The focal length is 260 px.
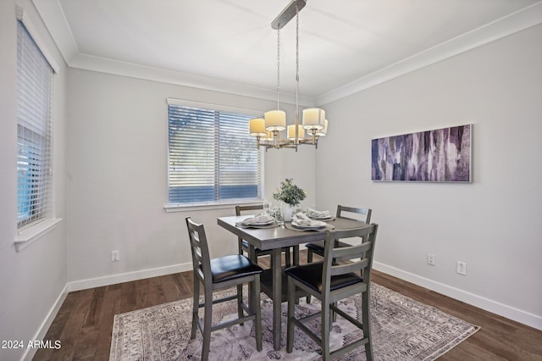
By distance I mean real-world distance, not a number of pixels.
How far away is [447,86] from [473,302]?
7.30 ft

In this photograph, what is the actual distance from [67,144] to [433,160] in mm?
4062

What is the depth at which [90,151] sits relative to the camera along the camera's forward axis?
301cm

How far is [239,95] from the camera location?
156 inches

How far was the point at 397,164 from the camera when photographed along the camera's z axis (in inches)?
130

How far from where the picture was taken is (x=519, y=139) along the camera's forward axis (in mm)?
2316

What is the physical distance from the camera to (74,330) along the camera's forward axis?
217cm

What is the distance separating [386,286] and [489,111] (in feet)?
6.94

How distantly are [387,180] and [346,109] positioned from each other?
1.30m

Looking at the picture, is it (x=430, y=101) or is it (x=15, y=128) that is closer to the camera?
(x=15, y=128)

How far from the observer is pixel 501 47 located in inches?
94.8

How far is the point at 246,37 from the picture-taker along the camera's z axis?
2.59 m

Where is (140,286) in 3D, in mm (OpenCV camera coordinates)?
(-1544, 1244, 3088)

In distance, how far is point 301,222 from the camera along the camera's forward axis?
84.0 inches

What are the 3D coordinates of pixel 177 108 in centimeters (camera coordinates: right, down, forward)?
(-127, -97, 356)

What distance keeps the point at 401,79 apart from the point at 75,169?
13.1 feet

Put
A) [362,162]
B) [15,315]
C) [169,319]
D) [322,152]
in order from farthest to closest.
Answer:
[322,152] > [362,162] > [169,319] > [15,315]

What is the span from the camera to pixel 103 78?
306cm

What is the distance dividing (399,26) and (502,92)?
44.4 inches

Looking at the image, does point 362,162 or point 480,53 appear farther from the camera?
point 362,162

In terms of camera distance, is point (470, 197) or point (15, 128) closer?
point (15, 128)

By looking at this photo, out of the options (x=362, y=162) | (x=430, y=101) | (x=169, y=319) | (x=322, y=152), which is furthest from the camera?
(x=322, y=152)

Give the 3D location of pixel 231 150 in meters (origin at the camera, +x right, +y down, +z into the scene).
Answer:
(-0.60, -0.45, 3.96)
